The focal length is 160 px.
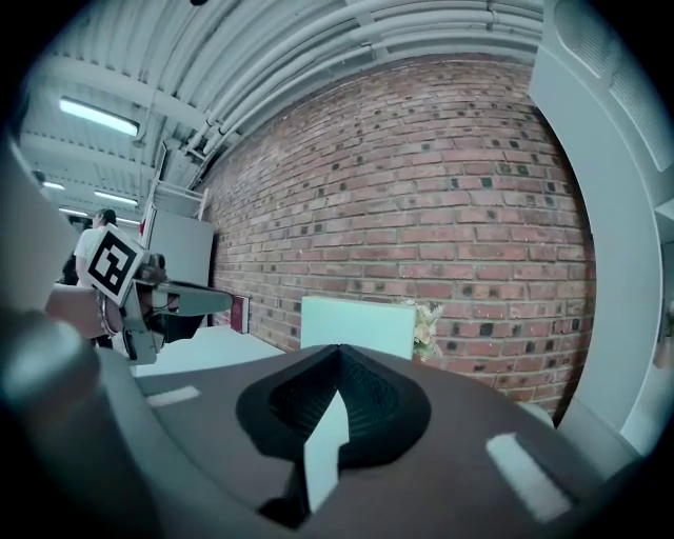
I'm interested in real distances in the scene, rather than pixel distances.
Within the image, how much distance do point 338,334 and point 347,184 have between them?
0.577 m

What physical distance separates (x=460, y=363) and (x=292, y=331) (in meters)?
0.672

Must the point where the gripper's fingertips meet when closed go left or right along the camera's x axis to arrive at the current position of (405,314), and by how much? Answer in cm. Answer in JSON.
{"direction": "right", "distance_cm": 11.6}

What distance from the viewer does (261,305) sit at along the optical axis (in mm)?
813

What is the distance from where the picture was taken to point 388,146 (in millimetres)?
550

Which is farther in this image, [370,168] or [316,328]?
[370,168]

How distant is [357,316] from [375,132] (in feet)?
2.521

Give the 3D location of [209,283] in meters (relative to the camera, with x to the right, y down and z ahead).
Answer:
(-1.221, 0.163, 1.239)

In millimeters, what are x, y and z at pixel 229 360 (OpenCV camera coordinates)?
(-461, 393, 527)

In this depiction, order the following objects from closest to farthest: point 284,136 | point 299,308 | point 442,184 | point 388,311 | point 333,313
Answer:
1. point 388,311
2. point 333,313
3. point 442,184
4. point 299,308
5. point 284,136

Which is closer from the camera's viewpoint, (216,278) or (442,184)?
(442,184)

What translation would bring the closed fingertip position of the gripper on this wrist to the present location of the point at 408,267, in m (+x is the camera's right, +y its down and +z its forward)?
(0.227, -0.048, 0.382)

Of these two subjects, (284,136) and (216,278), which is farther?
(216,278)

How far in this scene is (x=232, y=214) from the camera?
1.117 metres

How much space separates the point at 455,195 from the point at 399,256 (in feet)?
0.918

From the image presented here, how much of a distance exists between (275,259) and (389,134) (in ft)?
2.614

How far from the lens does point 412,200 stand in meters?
0.496

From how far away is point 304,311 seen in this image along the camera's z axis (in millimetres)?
349

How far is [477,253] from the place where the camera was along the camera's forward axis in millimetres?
389

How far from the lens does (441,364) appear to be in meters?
0.401

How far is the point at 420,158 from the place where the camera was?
485mm

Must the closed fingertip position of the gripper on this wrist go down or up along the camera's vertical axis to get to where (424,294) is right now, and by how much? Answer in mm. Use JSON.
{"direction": "down", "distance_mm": 34}

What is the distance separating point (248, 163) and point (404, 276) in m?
1.494

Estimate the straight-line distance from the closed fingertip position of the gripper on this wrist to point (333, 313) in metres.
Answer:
0.209

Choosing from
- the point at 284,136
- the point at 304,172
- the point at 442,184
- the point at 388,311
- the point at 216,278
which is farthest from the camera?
the point at 216,278

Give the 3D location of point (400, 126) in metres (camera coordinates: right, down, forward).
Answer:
(0.261, -0.597, 0.526)

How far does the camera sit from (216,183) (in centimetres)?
150.5
